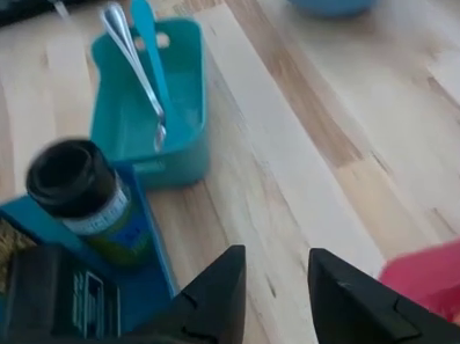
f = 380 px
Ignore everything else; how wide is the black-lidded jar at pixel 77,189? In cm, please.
Roughly 4.0 centimetres
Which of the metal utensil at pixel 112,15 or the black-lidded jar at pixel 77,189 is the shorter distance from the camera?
The black-lidded jar
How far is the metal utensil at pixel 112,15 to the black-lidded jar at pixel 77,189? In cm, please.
Roughly 22.4 centimetres
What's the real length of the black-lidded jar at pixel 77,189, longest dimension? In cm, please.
Roughly 10.0 centimetres
